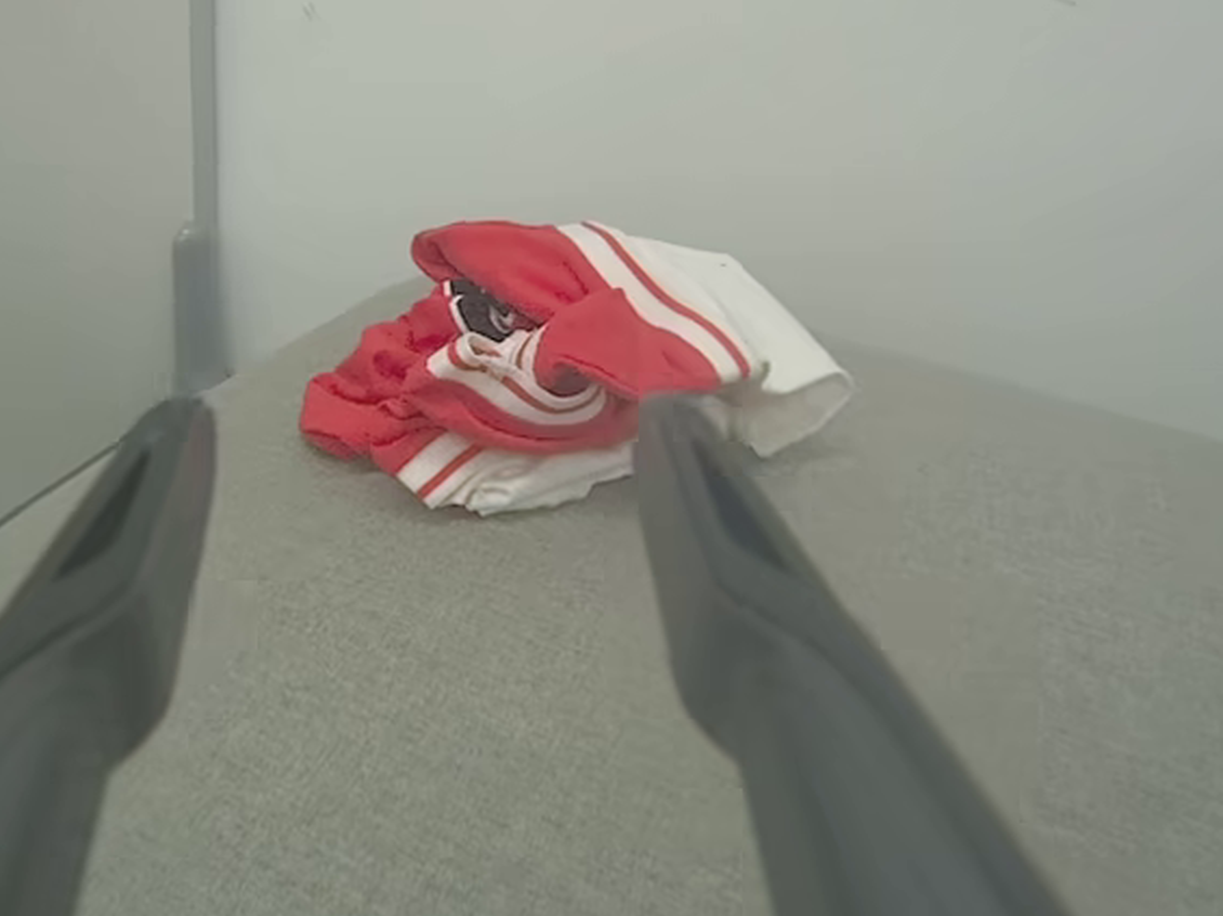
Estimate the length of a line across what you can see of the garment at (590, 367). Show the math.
Physical size ≈ 18.8 cm
Opposite edges: (338, 367), (838, 367)
Apparent size = 838 − 338 = 500 px
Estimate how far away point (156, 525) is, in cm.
9.0
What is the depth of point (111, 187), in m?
0.824
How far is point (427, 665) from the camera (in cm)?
31.3
